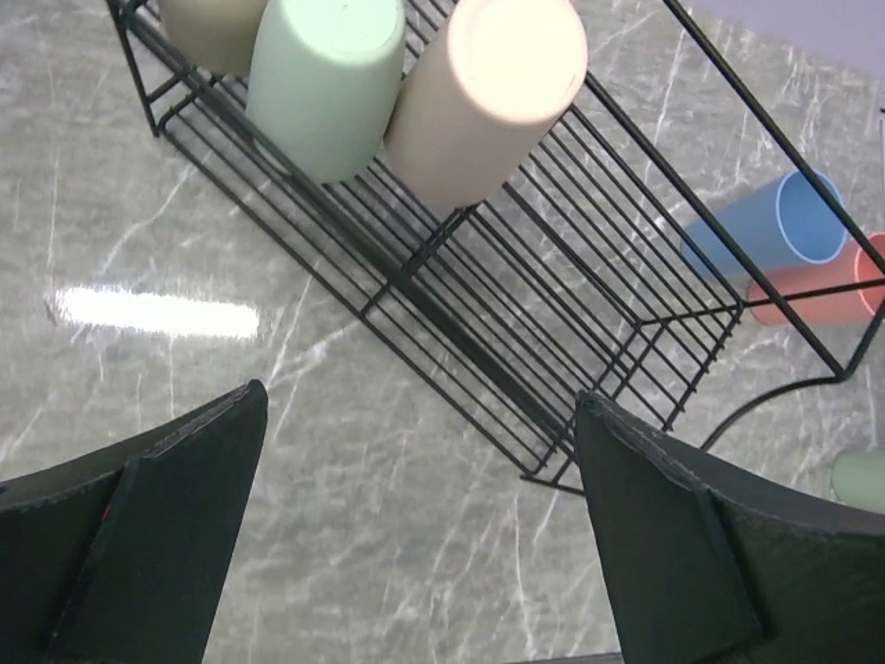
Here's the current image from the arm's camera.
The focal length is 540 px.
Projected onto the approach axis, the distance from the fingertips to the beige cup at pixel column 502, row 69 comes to 13.9 cm.
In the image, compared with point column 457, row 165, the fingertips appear lower.
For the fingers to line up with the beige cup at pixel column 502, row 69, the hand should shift 2.9 cm to the right.
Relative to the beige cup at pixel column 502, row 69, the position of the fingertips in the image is lower.
